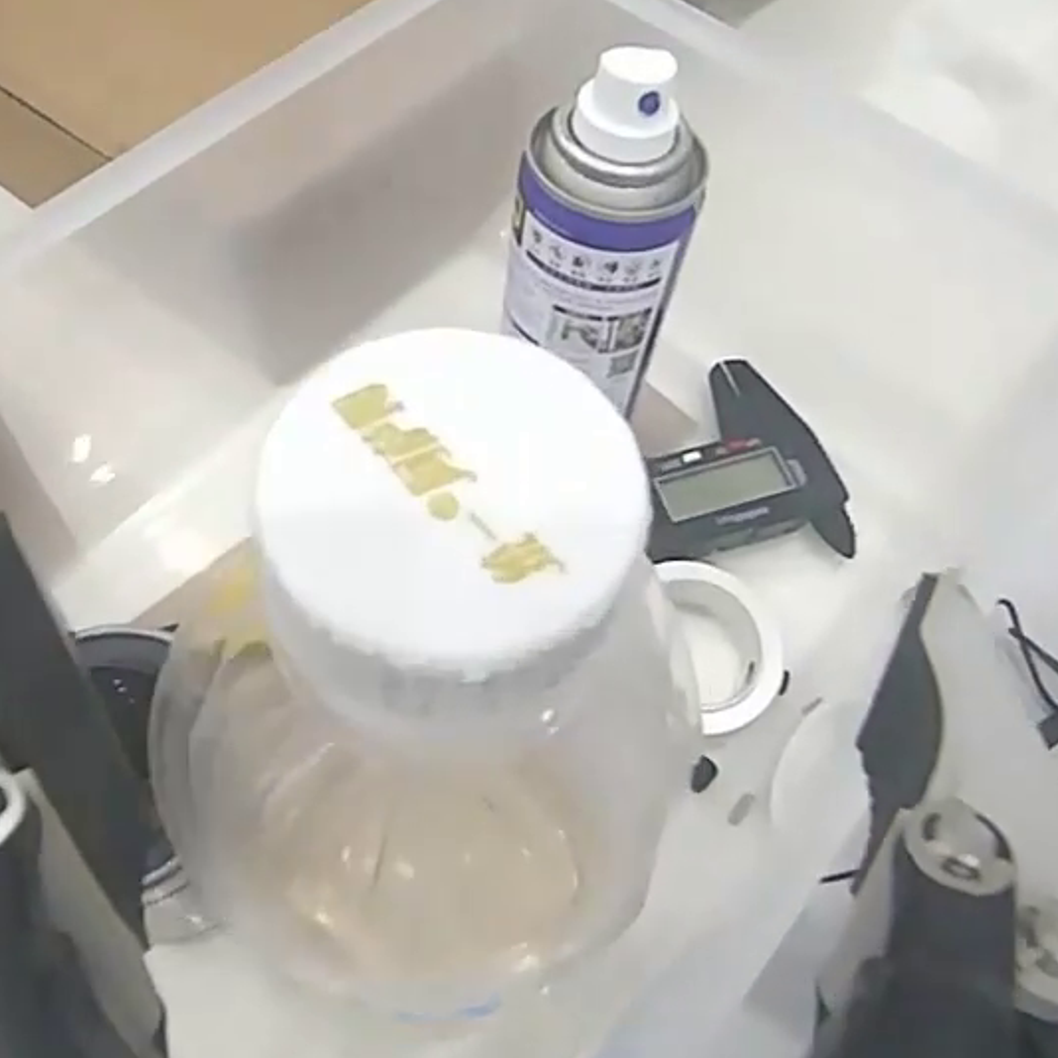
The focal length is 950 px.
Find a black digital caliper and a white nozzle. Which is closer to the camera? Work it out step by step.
Black digital caliper: at (747, 478), depth ≈ 27.6 cm
White nozzle: at (623, 115), depth ≈ 20.3 cm
Comparison: 20.3 < 27.6
Answer: white nozzle
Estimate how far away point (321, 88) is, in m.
0.233
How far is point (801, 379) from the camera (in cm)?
30.9
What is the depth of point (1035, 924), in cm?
8.3
